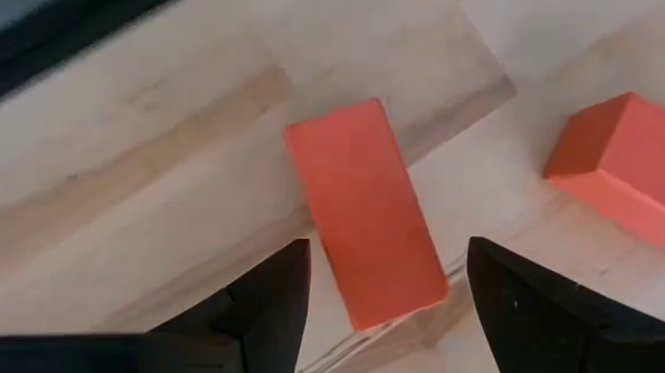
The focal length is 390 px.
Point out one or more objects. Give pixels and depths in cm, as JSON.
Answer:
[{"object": "orange-coral block", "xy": [364, 214], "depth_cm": 11.2}]

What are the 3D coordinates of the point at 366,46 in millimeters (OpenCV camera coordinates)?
(13, -53, 145)

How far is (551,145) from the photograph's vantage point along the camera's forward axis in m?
0.143

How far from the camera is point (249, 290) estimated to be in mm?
75

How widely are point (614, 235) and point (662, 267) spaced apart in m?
0.023

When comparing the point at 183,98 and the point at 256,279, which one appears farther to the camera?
the point at 183,98

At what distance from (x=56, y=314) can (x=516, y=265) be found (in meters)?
0.153

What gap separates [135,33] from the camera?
145 mm

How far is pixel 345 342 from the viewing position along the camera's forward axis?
141mm

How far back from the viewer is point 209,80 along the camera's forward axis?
145mm

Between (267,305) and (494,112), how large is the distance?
115 millimetres

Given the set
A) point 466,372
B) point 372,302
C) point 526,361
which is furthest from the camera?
point 466,372

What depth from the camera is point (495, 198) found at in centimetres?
14.3

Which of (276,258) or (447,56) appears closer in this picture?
(276,258)

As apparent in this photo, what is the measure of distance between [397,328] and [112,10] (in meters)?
0.154

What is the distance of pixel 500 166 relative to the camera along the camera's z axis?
143 millimetres

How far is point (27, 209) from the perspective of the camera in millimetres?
143

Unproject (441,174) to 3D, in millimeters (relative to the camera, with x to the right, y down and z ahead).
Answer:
(41, -5, 143)
